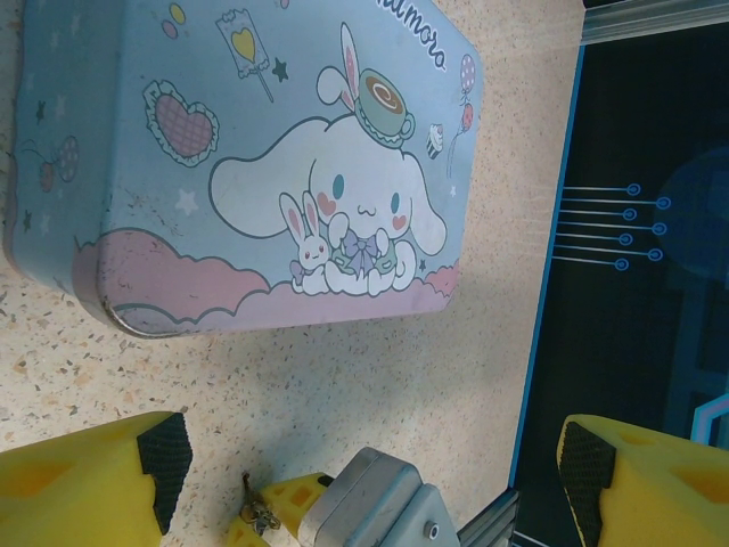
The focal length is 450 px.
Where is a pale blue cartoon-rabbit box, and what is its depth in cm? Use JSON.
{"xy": [252, 149], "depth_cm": 11.8}
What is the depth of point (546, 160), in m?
0.576
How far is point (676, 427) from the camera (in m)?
0.572
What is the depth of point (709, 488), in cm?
6.9
